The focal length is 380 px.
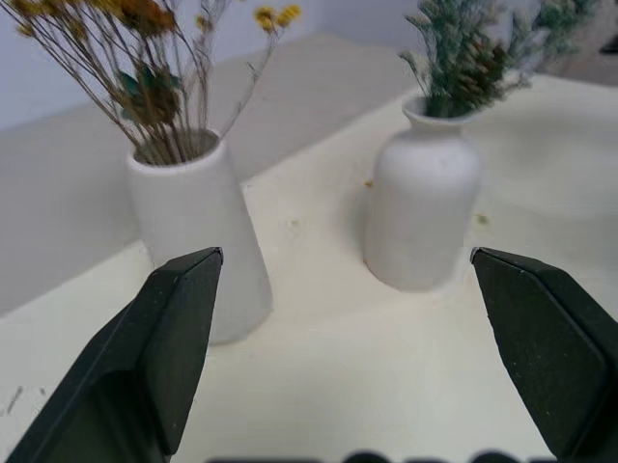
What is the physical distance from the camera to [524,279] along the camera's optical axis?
0.261 feet

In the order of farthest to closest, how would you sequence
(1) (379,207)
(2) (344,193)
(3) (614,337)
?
(2) (344,193) > (1) (379,207) > (3) (614,337)

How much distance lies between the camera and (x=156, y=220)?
8.80 inches

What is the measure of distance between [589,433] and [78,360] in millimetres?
85

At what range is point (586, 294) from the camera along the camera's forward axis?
0.233 ft

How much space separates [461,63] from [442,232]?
0.376 feet

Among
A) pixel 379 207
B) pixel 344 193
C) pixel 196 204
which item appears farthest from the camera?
pixel 344 193

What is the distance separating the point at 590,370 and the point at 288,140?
1.577ft

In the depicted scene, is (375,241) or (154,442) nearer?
(154,442)

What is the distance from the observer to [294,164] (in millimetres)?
469

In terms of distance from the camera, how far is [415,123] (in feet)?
0.851

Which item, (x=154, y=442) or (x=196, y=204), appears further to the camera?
(x=196, y=204)

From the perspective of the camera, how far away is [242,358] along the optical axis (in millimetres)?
264

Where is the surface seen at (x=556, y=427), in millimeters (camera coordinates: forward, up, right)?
(69, -36, 46)

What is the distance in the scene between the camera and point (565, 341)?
0.067 metres

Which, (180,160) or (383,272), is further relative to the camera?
(383,272)

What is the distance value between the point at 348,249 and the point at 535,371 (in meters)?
0.274

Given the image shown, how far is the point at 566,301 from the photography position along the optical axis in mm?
69

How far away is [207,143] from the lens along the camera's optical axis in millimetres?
231

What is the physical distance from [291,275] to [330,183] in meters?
0.148

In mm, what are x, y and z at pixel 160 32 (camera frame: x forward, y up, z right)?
(188, 101, -74)

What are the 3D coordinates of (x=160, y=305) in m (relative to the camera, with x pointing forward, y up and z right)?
(0.067, -0.013, -0.026)
